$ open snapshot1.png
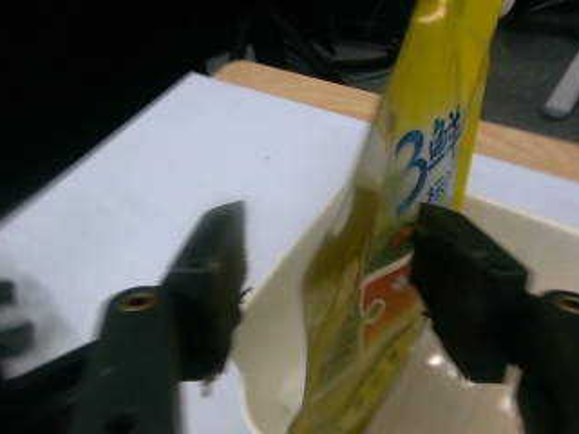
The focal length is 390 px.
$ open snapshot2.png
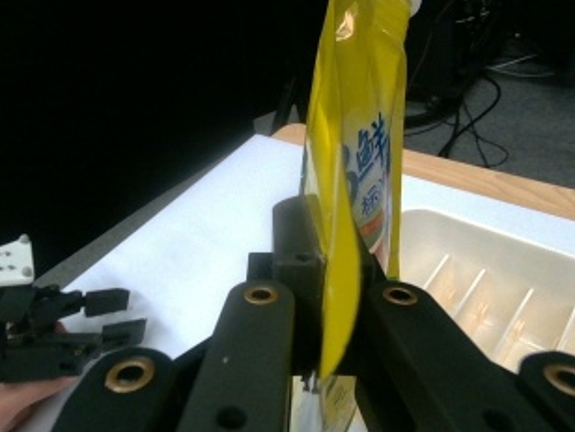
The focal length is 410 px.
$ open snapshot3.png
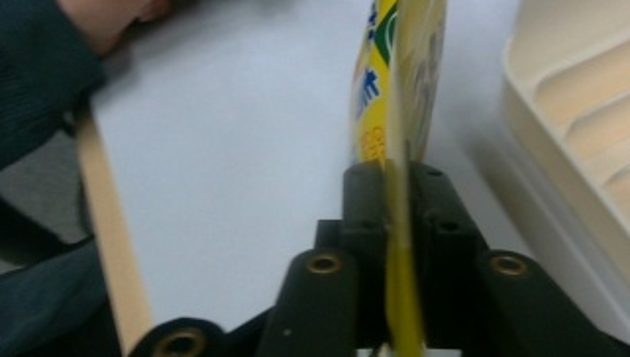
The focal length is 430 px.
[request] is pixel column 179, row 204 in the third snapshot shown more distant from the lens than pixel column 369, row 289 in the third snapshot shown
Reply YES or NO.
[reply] YES
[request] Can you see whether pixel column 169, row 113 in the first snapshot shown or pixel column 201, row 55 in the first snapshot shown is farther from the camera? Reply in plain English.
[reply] Looks like pixel column 201, row 55 in the first snapshot shown.
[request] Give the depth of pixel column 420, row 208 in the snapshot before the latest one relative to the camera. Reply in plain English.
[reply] Estimated at 294 millimeters.
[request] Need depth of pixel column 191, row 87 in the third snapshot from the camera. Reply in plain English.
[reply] Pixel column 191, row 87 in the third snapshot sits about 315 millimeters away.
